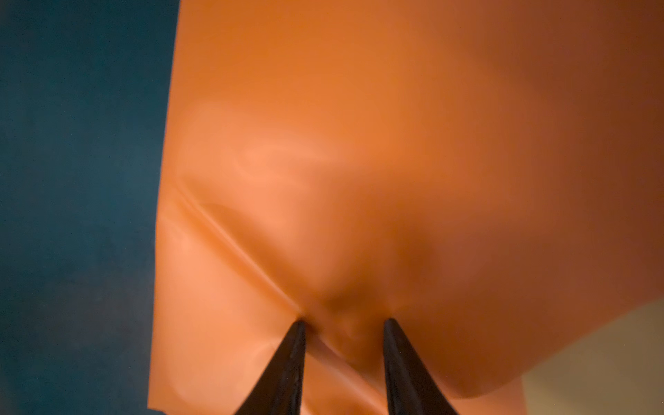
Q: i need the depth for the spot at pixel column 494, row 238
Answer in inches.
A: ~3.4 inches.
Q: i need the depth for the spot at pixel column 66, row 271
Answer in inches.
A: ~4.8 inches.
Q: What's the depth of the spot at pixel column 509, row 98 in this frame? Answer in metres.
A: ~0.077 metres.
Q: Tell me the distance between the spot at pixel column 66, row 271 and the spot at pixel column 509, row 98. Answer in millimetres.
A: ~216 millimetres.
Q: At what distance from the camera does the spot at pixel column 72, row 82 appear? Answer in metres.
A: ~0.103 metres.
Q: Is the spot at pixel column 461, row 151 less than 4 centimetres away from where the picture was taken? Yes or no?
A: No.
